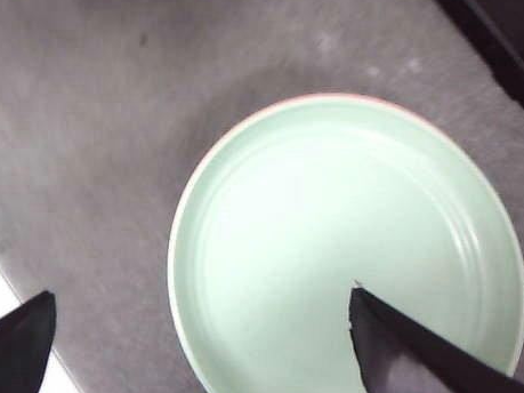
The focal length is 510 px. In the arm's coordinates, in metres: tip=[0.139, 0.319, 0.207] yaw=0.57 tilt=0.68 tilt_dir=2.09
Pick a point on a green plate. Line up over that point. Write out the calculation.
Green plate: at (344, 253)
Spot straight below the gripper: (189, 330)
Error right in the picture ≈ 0.095 m
Error up in the picture ≈ 0.047 m
Picture right, in the arm's axes = (cos(yaw), sin(yaw)) = (cos(0.57), sin(0.57)) = (0.842, 0.540)
Picture up, in the arm's axes = (-sin(yaw), cos(yaw)) = (-0.540, 0.842)
Move = error right * picture right + error up * picture up = 0.095 * (0.842, 0.540) + 0.047 * (-0.540, 0.842) = (0.055, 0.091) m
Target = tip + move = (0.139, 0.319) + (0.055, 0.091) = (0.194, 0.410) m
Length of the move = sqrt(0.055^2 + 0.091^2) = 0.106 m
Lined up before moving (within 0.02 m)? 0.106 >= 0.02, so no
